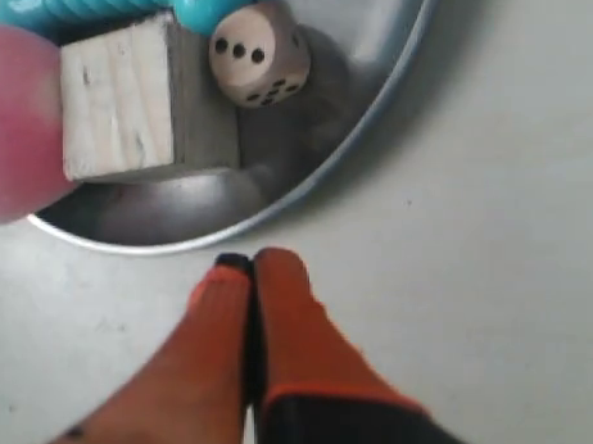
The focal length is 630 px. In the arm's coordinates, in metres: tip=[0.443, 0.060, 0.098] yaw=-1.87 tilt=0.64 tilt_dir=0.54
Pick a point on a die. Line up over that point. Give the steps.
Die: at (259, 49)
Going straight down, the gripper lands at: (412, 238)
Offset right in the image ≈ -0.048 m
Offset up in the image ≈ 0.067 m
Image right, in the arm's axes = (cos(yaw), sin(yaw)) = (cos(-1.87), sin(-1.87)) = (-0.295, -0.956)
Image up, in the arm's axes = (-sin(yaw), cos(yaw)) = (0.956, -0.295)
Move = offset right × image right + offset up × image up = -0.048 × (-0.295, -0.956) + 0.067 × (0.956, -0.295) = (0.078, 0.026) m
Target = tip + move = (0.443, 0.060) + (0.078, 0.026) = (0.521, 0.086) m
Length of the move = √(0.078² + 0.026²) = 0.082 m
Lined up already (within 0.02 m)? 0.082 ≥ 0.02, so no
